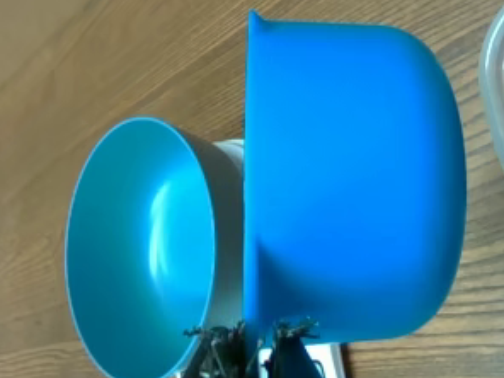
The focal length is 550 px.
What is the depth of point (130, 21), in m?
0.569
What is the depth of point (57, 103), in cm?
66.1
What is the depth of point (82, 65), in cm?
62.8
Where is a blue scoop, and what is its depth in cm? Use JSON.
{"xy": [353, 184], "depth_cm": 9.7}
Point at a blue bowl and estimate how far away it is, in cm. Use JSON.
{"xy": [154, 237], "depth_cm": 42.5}
